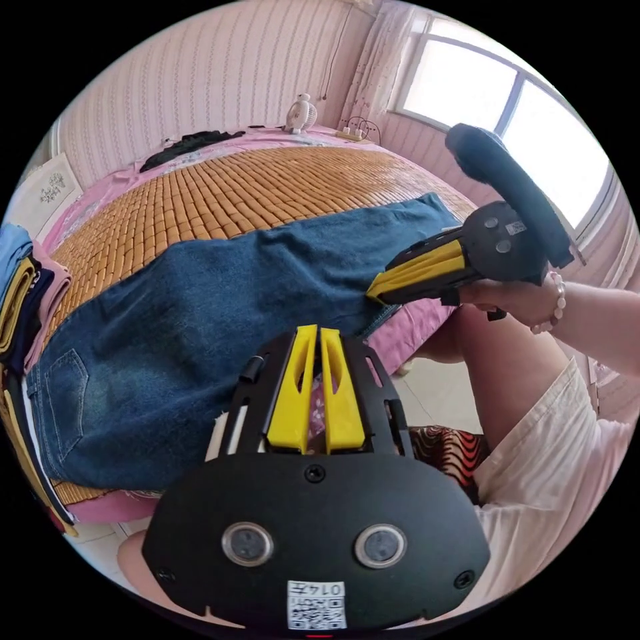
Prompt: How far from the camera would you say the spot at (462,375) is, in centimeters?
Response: Roughly 107.4 cm

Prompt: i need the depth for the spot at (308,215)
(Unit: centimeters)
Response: Roughly 37.9 cm

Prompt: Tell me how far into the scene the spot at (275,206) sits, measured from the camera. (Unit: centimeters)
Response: Roughly 38.3 cm

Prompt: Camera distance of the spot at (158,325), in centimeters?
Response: Roughly 17.4 cm

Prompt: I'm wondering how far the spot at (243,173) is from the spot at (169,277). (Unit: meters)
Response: Roughly 0.530 m

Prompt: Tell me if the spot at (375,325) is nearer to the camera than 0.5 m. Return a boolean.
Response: True

